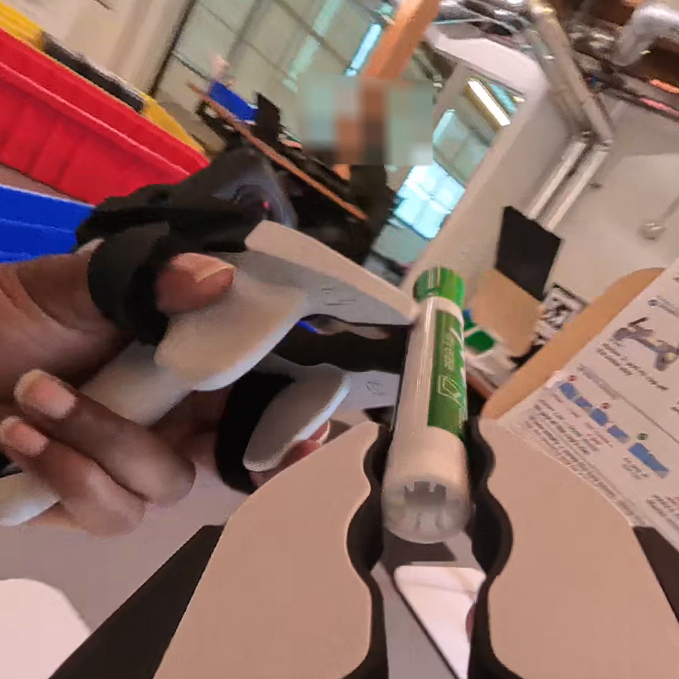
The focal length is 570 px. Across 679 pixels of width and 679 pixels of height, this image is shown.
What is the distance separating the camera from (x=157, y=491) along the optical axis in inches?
7.78

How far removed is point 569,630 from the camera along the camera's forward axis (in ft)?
0.214

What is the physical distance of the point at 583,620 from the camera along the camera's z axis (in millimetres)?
67

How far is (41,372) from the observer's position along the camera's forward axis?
191 millimetres

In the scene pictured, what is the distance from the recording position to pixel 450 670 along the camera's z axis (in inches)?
16.27

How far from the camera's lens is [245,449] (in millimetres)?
205

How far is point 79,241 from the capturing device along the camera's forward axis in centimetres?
24.2

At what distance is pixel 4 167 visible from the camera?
80.9cm
